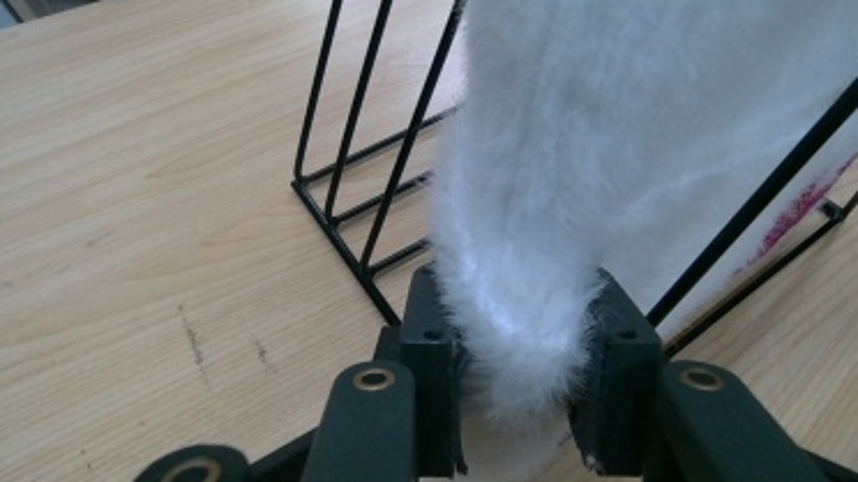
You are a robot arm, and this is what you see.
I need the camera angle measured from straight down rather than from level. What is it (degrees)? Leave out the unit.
37

